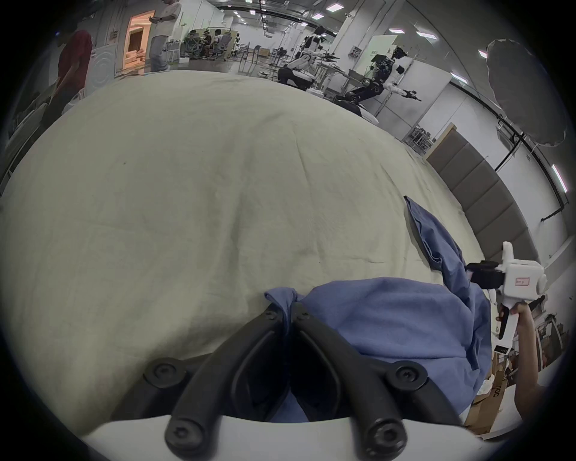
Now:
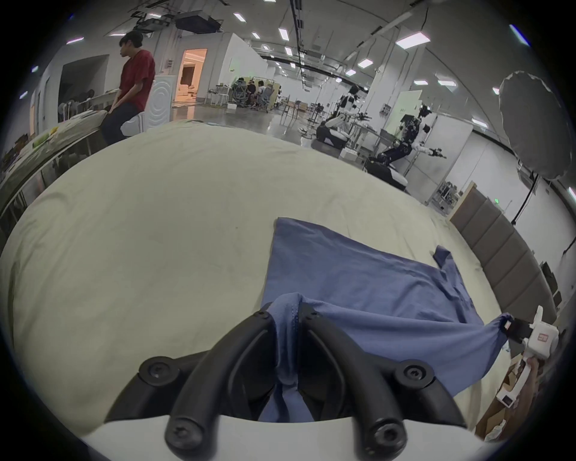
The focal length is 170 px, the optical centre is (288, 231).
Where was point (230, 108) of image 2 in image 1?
[182, 62]
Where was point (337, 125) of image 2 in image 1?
[301, 67]
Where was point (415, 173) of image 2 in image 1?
[387, 114]
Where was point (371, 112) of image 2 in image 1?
[339, 53]
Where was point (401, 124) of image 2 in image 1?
[372, 64]
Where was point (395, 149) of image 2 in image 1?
[365, 88]
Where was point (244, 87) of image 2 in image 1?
[197, 38]
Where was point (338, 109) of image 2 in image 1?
[302, 50]
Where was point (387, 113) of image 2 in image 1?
[357, 55]
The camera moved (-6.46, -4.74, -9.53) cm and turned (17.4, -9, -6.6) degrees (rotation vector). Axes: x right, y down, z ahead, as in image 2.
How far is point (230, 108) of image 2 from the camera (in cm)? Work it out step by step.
In image 1: (182, 62)
Lens distortion: too large to triangulate
Estimated depth ≈ 442.3 cm
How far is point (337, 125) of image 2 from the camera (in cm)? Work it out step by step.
In image 1: (301, 67)
Lens distortion: too large to triangulate
Estimated depth ≈ 344.3 cm
